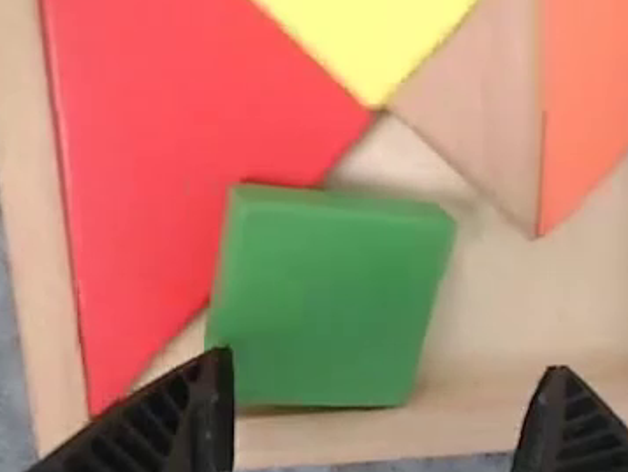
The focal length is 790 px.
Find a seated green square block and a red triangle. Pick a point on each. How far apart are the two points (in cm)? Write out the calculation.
Seated green square block: pixel (328, 279), depth ~ 12.9 cm
Red triangle: pixel (187, 97), depth ~ 12.4 cm
Gap across the image ~ 3.6 cm
Depth gap = 12.9 - 12.4 = 0.5 cm
Straight-line distance = sqrt(gap across the image**2 + depth gap**2) = sqrt(3.6**2 + 0.5**2) = 3.6 cm
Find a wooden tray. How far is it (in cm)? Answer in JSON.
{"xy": [616, 296], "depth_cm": 14.5}
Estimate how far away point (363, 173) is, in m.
0.135
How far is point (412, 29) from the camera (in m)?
0.123
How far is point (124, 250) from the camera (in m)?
0.131
